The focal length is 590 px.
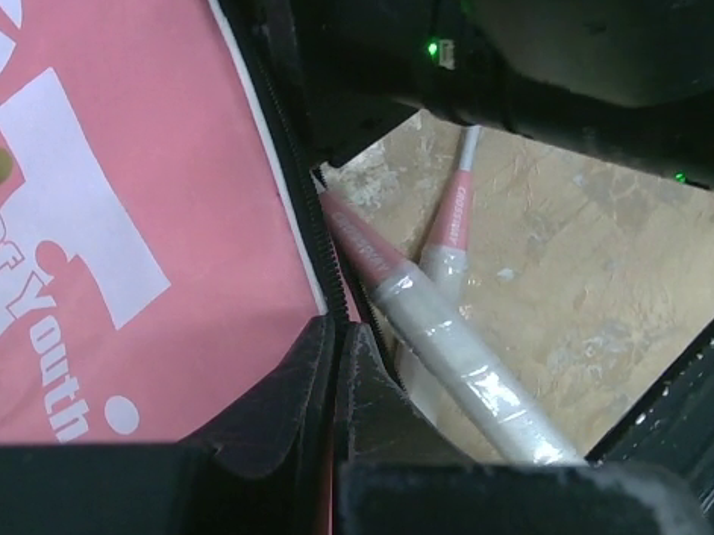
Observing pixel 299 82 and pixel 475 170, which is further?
pixel 475 170

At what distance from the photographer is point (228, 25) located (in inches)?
6.64

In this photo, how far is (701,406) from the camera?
0.347m

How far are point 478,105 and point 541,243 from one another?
211 millimetres

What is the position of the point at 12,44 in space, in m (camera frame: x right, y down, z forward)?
(-0.120, -0.078, 0.203)

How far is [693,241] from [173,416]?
331 millimetres

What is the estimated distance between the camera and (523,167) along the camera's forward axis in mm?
335

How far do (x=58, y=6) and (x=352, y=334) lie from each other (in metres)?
0.158

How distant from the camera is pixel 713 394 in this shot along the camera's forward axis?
35.0 cm

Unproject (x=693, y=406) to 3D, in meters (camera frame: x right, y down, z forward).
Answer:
(0.199, 0.082, 0.346)

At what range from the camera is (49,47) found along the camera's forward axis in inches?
7.80

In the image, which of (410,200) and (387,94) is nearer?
(387,94)

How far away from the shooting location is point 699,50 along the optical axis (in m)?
0.078

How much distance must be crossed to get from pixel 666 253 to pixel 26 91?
1.131 ft

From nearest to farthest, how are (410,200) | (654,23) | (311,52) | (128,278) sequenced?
(654,23)
(311,52)
(128,278)
(410,200)

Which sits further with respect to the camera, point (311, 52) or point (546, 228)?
point (546, 228)

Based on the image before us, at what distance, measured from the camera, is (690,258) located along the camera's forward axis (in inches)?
14.21

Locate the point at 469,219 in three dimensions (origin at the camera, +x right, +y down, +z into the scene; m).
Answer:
(0.059, -0.026, 0.311)

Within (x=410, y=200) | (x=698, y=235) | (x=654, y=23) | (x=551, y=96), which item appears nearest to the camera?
(x=654, y=23)

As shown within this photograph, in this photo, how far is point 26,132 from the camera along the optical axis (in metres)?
0.201

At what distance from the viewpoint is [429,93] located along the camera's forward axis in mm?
144

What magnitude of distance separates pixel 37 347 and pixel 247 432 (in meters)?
0.143

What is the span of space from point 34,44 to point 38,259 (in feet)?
0.244
